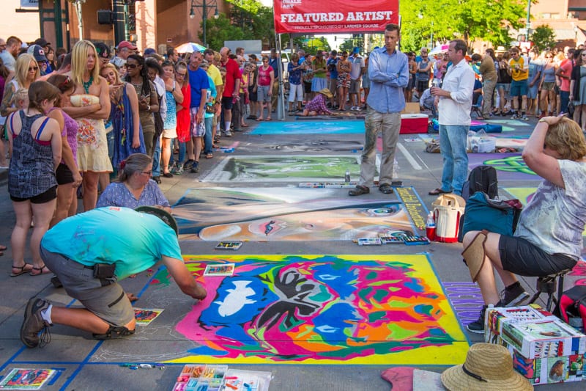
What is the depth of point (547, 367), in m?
3.648
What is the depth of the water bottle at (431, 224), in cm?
647.3
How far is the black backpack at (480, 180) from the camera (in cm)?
477.3
